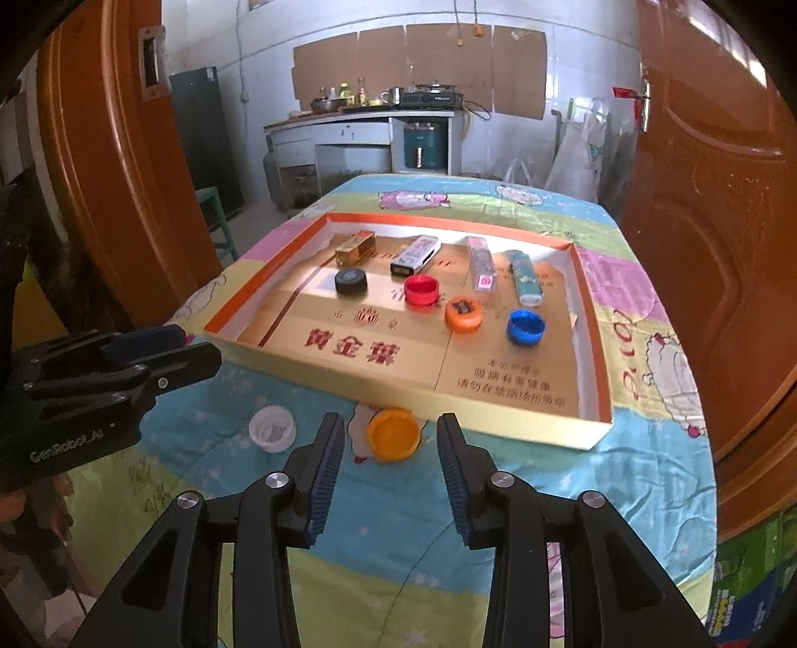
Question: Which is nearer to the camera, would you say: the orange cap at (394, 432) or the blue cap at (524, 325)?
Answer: orange cap

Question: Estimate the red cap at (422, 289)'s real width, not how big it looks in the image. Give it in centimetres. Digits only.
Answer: 3.1

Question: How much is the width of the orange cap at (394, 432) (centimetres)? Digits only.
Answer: 3.0

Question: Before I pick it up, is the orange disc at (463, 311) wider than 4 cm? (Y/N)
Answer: N.

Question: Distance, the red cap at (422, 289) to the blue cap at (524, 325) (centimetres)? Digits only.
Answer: 9.4

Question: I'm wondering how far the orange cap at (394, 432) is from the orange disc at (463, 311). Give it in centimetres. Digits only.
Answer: 10.8

